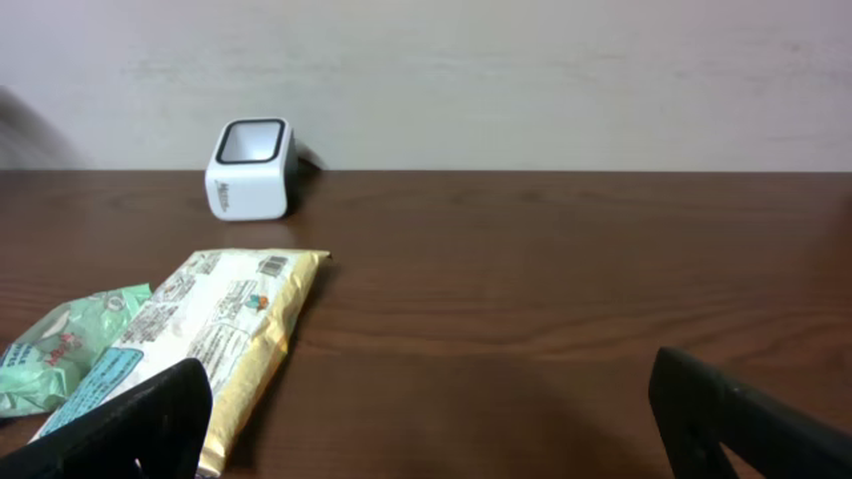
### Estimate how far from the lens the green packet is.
273 mm.

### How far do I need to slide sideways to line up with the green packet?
240 mm to the left.

